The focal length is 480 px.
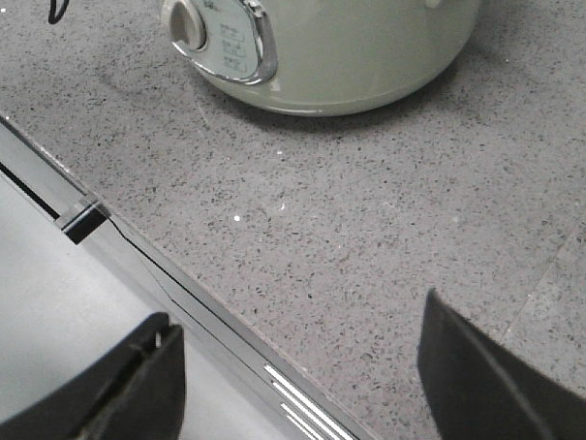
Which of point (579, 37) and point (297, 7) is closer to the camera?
point (297, 7)

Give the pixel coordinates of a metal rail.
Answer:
[177, 283]

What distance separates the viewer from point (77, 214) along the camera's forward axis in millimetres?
417

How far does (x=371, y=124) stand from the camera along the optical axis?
36.3 centimetres

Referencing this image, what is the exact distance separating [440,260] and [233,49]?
0.607 feet

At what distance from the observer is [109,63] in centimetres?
41.2

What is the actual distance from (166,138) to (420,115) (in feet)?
0.644

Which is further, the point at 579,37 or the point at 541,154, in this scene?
the point at 579,37

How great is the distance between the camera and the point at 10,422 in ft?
0.236

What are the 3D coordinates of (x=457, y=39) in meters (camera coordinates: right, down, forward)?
(0.115, -0.126, 0.334)

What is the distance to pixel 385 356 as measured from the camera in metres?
0.276

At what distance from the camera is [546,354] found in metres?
0.272

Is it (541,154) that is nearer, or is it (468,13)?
(468,13)

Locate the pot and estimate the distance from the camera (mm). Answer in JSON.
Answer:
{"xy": [351, 49], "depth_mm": 292}

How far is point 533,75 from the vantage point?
38.2 centimetres

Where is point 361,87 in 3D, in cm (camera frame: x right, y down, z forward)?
(4.6, -8.9, 31.9)

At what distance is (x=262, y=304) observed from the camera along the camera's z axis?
0.295 metres

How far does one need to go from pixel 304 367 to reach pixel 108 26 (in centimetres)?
35.4

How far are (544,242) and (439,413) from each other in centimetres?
24.2
